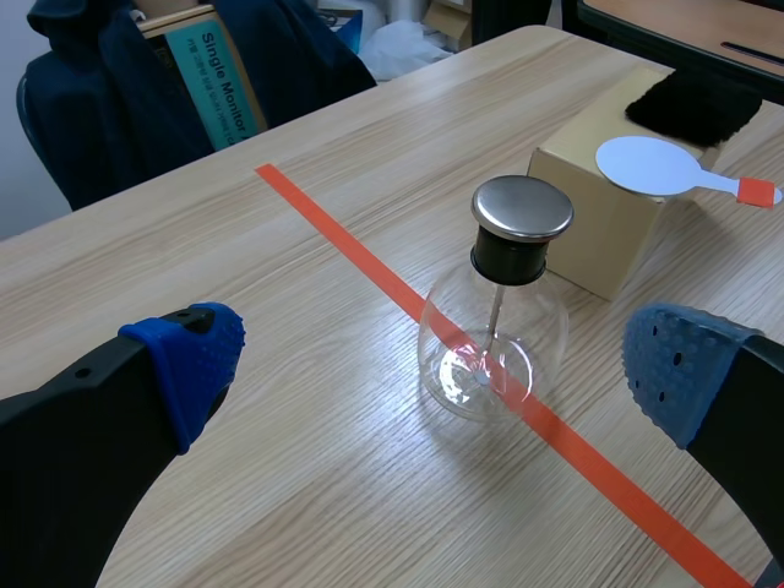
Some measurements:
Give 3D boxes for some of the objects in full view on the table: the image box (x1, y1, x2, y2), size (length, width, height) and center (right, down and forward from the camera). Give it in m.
clear glass bottle: [418, 176, 573, 421], [0.084, 0.061, 0.154], [0.059, 0.018, 0.281] m

